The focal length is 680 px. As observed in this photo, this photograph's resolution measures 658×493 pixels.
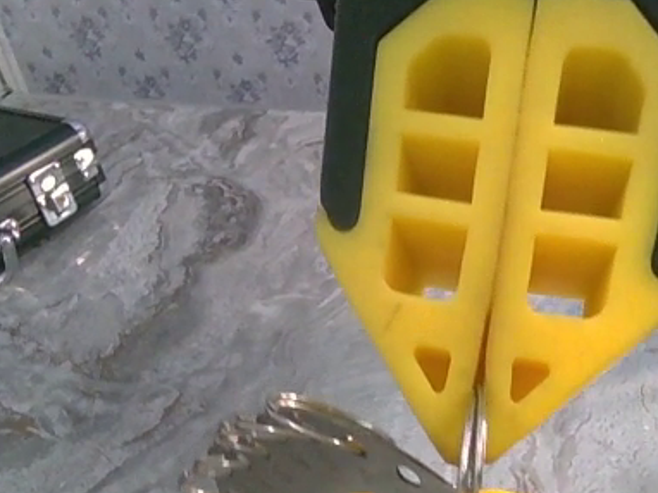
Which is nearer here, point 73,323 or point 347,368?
point 347,368

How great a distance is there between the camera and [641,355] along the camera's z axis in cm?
36.4

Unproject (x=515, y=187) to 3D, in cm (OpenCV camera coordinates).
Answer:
(2.4, -0.8, 8.5)

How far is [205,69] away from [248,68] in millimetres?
52

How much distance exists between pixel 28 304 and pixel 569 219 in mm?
441

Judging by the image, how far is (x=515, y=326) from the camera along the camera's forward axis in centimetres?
8.6

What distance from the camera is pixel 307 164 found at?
0.576m

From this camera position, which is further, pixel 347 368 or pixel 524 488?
pixel 347 368

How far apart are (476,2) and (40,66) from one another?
84.8 cm

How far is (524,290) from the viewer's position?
3.35 inches

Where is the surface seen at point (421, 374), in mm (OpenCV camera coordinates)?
(12, 17, 90)

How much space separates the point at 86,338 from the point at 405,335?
0.374 metres

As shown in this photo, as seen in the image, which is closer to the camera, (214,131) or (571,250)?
(571,250)

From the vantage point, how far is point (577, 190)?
0.288 feet

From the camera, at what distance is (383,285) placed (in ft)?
0.299

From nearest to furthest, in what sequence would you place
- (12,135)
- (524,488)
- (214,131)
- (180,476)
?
(524,488) → (180,476) → (12,135) → (214,131)

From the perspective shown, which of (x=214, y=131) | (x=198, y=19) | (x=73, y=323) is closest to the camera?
(x=73, y=323)

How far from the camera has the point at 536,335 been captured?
85 millimetres

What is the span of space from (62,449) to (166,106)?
419 millimetres

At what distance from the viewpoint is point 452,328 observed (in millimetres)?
88

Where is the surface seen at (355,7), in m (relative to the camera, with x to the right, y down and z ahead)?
(0.004, -0.032, 0.091)

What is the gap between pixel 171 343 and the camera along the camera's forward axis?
415mm

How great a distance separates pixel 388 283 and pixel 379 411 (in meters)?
0.276
